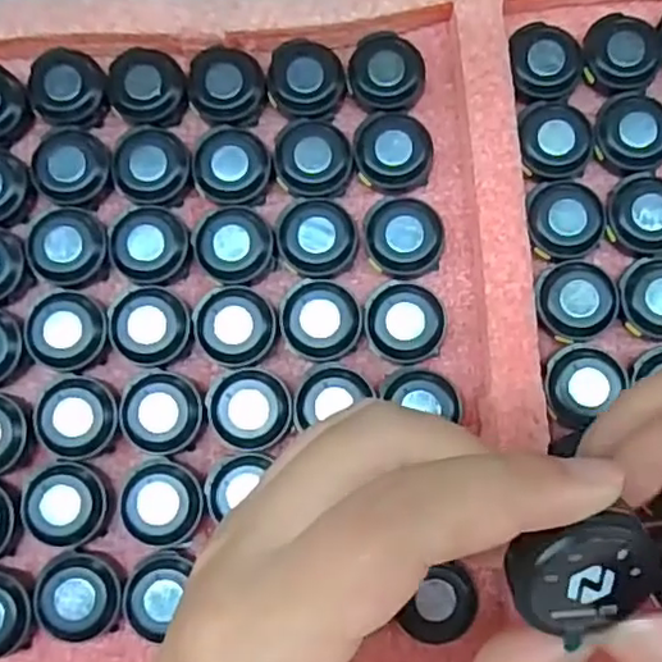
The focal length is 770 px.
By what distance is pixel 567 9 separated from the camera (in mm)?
303

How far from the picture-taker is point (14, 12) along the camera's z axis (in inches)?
12.08

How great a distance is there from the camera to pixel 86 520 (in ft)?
0.909

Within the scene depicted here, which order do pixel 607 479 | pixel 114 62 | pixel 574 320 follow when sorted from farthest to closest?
pixel 114 62 → pixel 574 320 → pixel 607 479

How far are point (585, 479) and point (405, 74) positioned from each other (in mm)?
197

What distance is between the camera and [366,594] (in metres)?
0.132

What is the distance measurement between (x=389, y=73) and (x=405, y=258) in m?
0.072

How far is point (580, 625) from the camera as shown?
0.153 m

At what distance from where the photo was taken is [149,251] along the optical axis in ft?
0.948

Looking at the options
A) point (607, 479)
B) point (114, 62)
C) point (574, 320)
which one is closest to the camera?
point (607, 479)

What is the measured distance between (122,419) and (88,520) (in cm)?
3.7

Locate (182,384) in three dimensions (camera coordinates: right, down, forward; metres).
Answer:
(-0.054, 0.020, 0.285)

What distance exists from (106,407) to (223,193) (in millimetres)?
89

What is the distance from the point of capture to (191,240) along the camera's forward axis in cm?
29.1

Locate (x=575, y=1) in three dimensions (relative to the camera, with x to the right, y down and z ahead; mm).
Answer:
(96, -130, 297)

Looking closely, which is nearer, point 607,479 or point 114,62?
point 607,479

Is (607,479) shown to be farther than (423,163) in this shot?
No

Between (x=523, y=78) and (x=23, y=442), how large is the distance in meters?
0.227

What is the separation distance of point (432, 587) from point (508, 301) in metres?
0.129

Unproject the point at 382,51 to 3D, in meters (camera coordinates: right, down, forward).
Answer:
(0.020, -0.106, 0.291)

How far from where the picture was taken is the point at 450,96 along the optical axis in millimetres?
300

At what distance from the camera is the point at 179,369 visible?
291 mm
